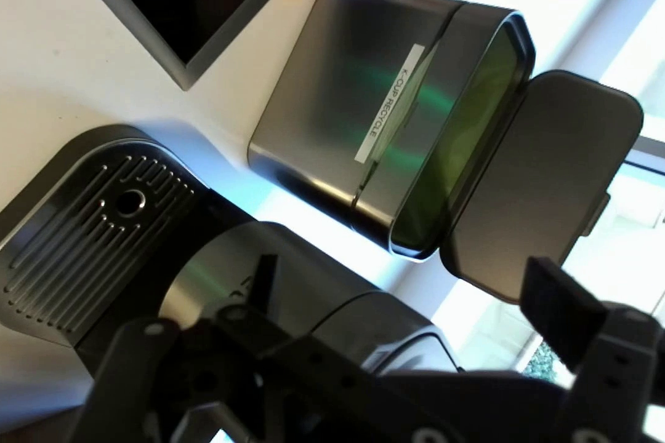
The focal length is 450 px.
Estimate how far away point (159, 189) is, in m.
0.423
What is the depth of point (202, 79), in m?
0.444
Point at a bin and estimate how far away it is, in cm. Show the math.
Position in the image: (546, 172)
Edges: (291, 54), (605, 203)
Span in pixels = √((605 − 291)² + (203 − 54)²) = 348 px
Physical span ≈ 35.2 cm
Depth = focal length × physical span / span in pixels = 450 × 35.2 / 348 = 45.5 cm
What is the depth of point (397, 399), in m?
0.077
